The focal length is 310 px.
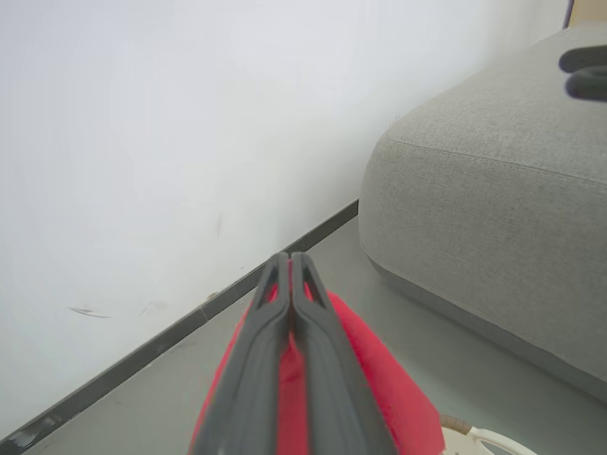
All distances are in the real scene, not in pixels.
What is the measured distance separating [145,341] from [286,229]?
41.8 cm

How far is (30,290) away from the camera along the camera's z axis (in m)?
0.470

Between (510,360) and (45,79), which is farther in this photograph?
(510,360)

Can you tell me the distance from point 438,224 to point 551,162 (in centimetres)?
14.9

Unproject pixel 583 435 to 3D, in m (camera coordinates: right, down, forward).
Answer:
(0.414, 0.307, 0.421)

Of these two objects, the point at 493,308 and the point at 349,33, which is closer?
the point at 493,308

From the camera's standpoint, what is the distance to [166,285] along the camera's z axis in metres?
0.630

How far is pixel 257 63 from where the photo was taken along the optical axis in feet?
1.956

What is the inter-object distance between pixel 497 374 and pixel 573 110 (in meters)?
0.423

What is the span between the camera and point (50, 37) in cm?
38.9

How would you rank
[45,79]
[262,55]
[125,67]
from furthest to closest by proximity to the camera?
[262,55] → [125,67] → [45,79]

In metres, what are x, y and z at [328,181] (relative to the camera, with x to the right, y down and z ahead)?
(0.069, -0.126, 0.845)

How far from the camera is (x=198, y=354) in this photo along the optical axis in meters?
0.649

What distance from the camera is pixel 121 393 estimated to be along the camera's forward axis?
60.1 centimetres

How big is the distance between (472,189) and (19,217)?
644 mm

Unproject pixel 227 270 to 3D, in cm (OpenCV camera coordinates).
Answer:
(-18.0, 10.1, 72.2)

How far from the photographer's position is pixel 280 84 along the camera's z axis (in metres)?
0.644

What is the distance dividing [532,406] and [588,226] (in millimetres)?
326

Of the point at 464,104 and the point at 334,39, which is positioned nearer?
the point at 464,104

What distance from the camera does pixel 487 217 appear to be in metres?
0.392

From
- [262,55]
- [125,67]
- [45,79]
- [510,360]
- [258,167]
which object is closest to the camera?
[45,79]

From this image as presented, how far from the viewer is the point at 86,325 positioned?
548mm

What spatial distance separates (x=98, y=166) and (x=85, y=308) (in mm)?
262
